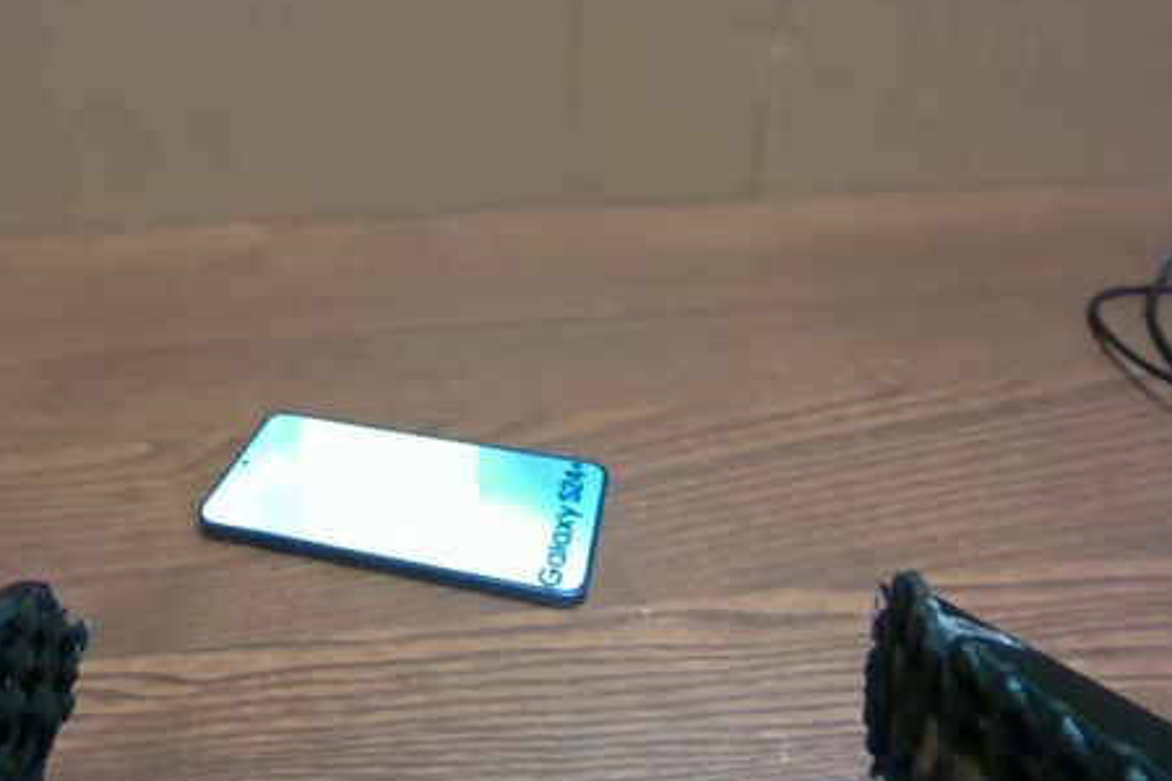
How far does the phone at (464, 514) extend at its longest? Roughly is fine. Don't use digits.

sixteen centimetres

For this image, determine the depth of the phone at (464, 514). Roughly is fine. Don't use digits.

thirty-four centimetres

